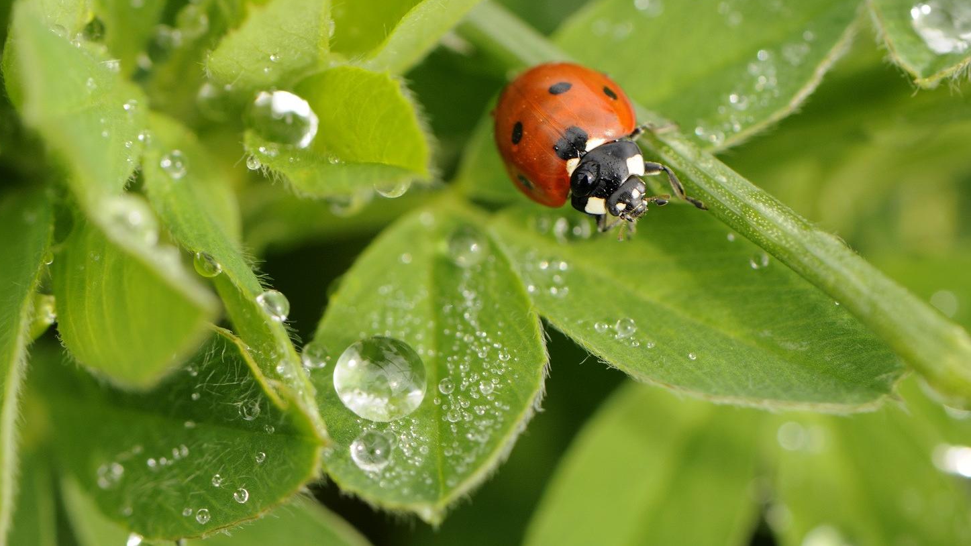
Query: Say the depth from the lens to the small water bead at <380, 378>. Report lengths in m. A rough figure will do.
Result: 0.05 metres.
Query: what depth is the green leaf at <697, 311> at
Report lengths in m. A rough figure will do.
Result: 0.06 metres.
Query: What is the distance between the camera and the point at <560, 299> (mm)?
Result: 58 millimetres.
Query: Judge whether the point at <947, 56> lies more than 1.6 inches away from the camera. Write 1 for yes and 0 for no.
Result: 1
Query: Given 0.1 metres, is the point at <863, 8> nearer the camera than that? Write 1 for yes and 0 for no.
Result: 1
